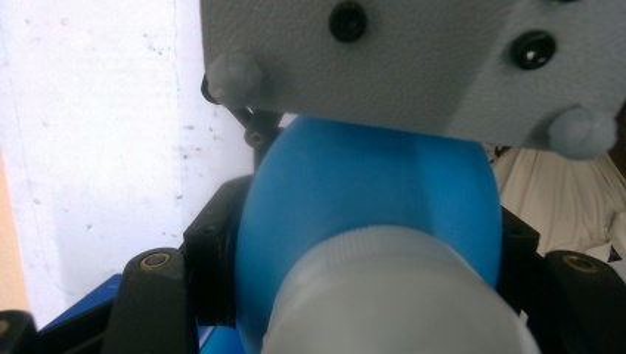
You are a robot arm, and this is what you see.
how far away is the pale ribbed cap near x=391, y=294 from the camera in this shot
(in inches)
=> 2.0 in
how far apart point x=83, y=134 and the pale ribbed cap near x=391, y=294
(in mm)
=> 396 mm
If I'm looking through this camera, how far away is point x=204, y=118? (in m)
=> 0.330 m
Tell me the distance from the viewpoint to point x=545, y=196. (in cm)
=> 41.1 cm
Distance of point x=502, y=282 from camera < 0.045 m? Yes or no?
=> no
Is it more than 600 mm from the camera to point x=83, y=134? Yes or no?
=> no
